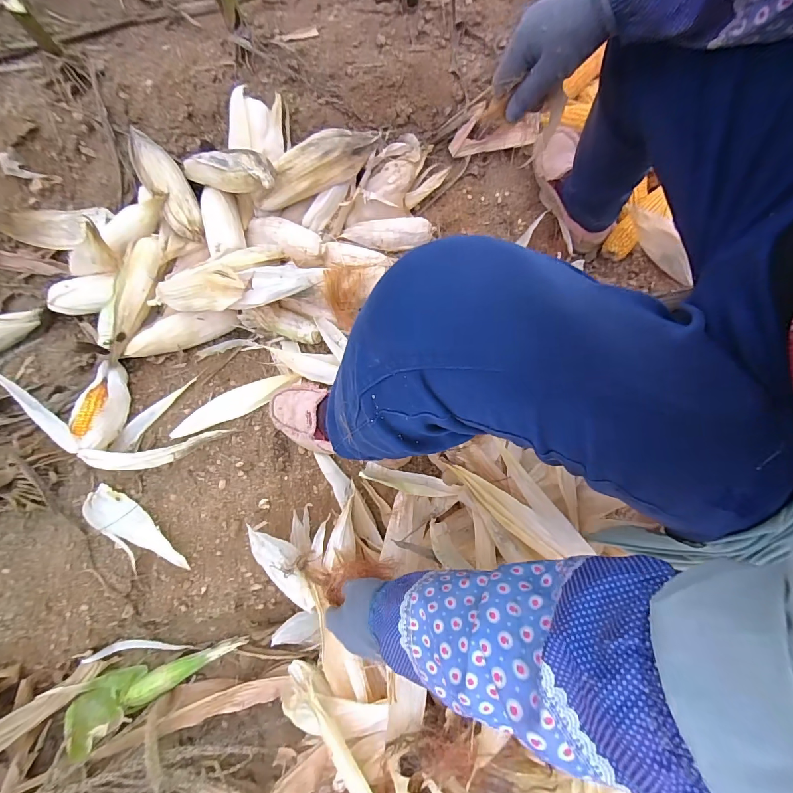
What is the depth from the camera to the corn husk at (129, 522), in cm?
57.7
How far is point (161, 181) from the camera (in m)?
0.645
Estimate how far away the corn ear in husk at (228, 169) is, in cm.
62.2
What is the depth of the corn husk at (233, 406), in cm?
62.1
